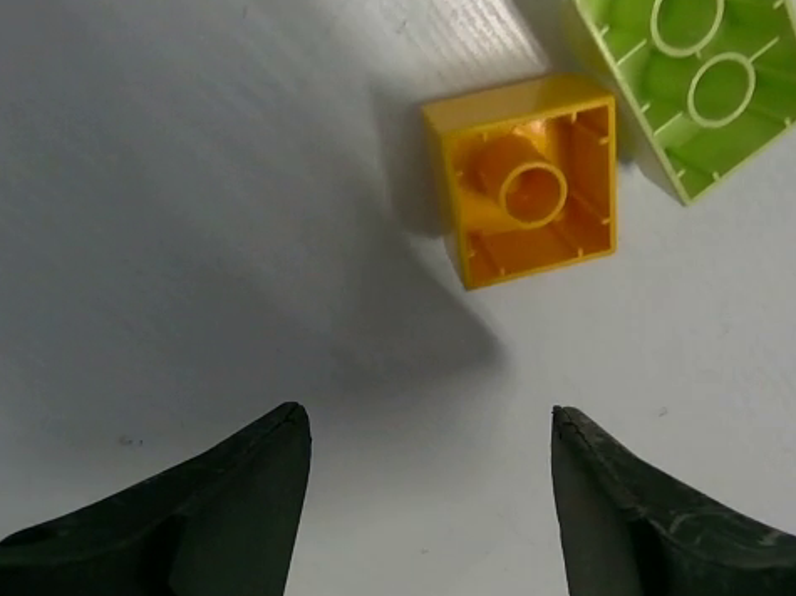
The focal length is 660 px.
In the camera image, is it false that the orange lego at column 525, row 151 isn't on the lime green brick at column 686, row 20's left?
yes

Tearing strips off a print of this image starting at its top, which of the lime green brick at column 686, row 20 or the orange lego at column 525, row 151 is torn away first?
the lime green brick

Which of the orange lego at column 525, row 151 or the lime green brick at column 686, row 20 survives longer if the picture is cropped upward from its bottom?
the lime green brick

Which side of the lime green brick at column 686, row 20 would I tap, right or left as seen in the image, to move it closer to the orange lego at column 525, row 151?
right

